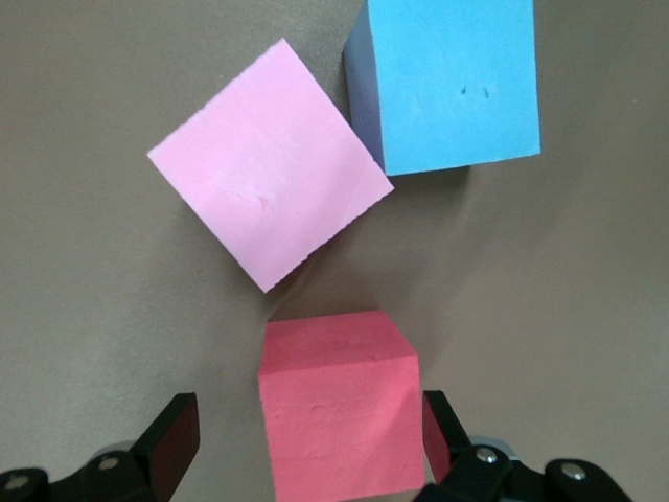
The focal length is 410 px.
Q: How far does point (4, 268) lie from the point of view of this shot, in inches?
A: 7.4
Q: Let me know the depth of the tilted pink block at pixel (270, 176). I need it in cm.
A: 13.8
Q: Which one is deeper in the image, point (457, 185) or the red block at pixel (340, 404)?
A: point (457, 185)
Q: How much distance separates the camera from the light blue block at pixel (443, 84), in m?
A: 0.139
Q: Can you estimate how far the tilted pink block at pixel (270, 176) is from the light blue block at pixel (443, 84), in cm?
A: 6.8
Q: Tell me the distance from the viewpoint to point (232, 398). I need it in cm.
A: 21.3
